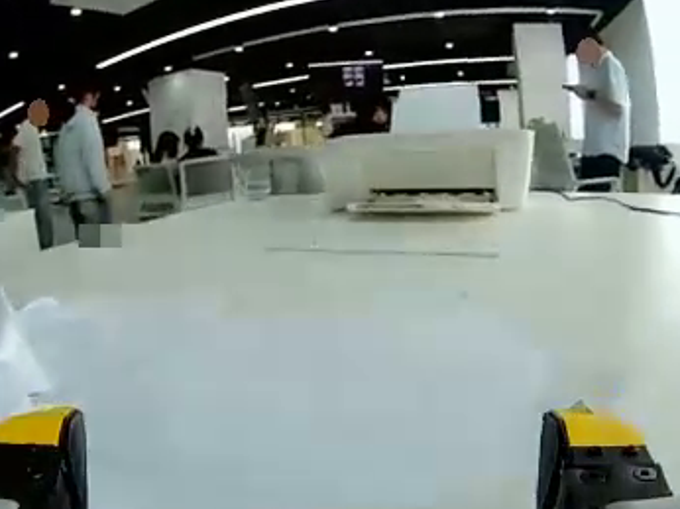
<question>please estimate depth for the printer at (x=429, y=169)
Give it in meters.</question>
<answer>Close to 0.753 m.</answer>
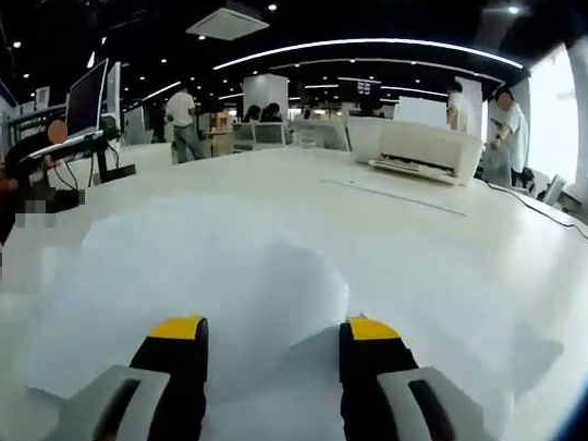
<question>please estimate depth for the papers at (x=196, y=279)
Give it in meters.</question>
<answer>Close to 0.152 m.</answer>
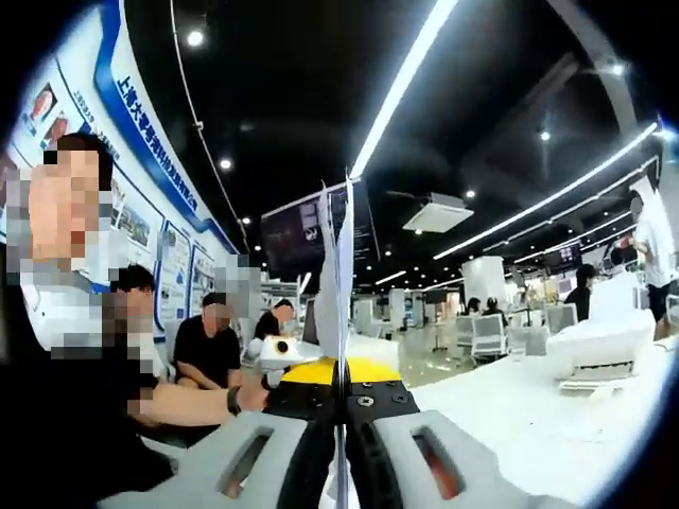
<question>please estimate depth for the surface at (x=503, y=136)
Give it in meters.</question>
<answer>Close to 1.862 m.</answer>
